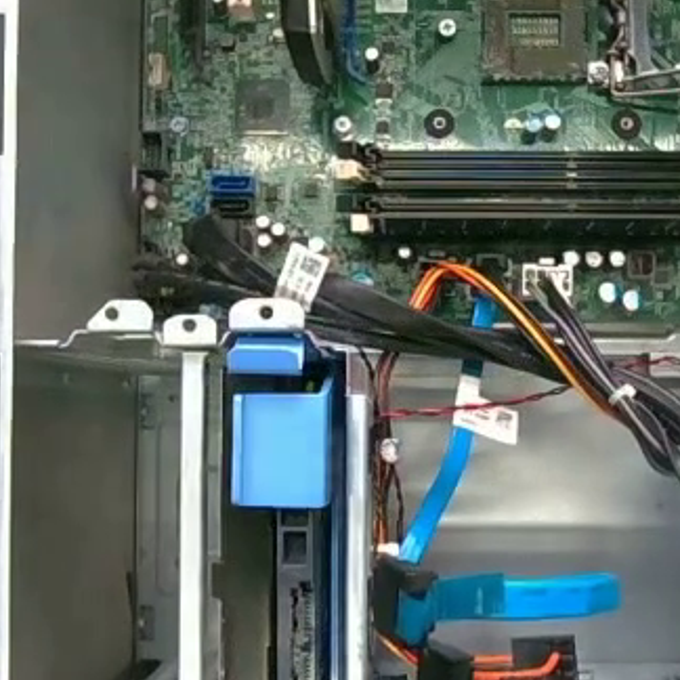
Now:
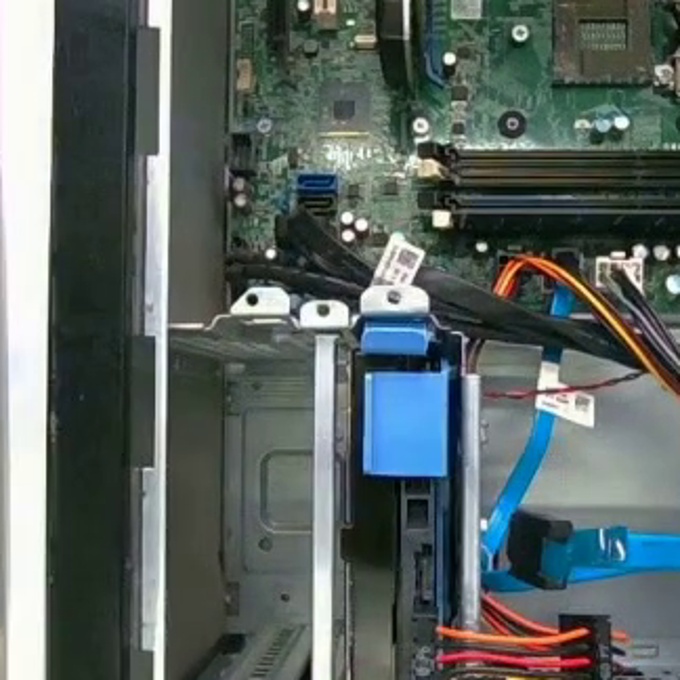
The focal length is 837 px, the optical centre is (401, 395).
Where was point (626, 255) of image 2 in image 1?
[555, 261]
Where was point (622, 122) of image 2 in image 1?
[554, 122]
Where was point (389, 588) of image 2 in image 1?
[265, 629]
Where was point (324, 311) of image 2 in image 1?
[190, 327]
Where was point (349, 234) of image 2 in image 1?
[265, 238]
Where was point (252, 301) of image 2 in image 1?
[112, 315]
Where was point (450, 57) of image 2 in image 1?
[372, 52]
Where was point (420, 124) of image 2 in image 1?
[342, 123]
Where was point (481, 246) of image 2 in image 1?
[404, 252]
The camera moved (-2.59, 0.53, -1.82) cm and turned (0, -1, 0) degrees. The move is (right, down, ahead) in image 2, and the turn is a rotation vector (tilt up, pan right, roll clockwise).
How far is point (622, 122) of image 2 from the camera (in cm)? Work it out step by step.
Same point in image 1: (554, 122)
Lens distortion: small
With the camera's turn undone = (554, 122) rotated by (0, 1, 0) degrees = (569, 121)
Shift in x = 569 - 622 = -53 px
Pixels from centre = 569 - 401 = 168 px
Depth = (focal length * move right - pixels from centre * move ahead) / shift = (837 * (-2.59) - 168 * (-1.82)) / (-53) = (-2167.83 - (-305.76)) / (-53) = -1862.07 / (-53) = 35.1 cm
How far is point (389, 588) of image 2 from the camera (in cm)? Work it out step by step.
Same point in image 1: (265, 629)
Lens distortion: small
With the camera's turn undone = (265, 629) rotated by (0, 1, 0) degrees = (280, 628)
Shift in x = 280 - 389 = -109 px
Pixels from centre = 280 - 401 = -121 px
Depth = (focal length * move right - pixels from centre * move ahead) / shift = (837 * (-2.59) - (-121) * (-1.82)) / (-109) = (-2167.83 - 220.22) / (-109) = -2388.05 / (-109) = 21.9 cm
